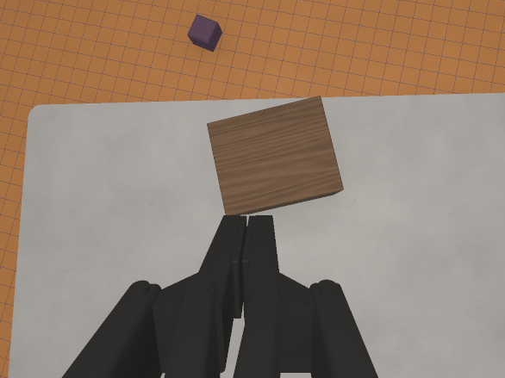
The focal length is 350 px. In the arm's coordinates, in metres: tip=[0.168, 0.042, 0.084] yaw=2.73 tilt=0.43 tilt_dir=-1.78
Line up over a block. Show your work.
Block: at (275, 158)
Spot straight below the gripper: (282, 222)
Offset right in the image: about 0.003 m
Offset up in the image: about 0.044 m
Image right, in the arm's axes = (cos(yaw), sin(yaw)) = (cos(2.73), sin(2.73)) = (-0.916, 0.400)
Image up, in the arm's axes = (-sin(yaw), cos(yaw)) = (-0.400, -0.916)
Move = offset right * image right + offset up * image up = 0.003 * (-0.916, 0.400) + 0.044 * (-0.400, -0.916) = (-0.020, -0.039) m
New position = tip + move = (0.168, 0.042) + (-0.020, -0.039) = (0.148, 0.003) m
Distance to move = sqrt((-0.020)^2 + (-0.039)^2) = 0.044 m
Lined up before moving (within 0.02 m)? 0.044 >= 0.02, so no
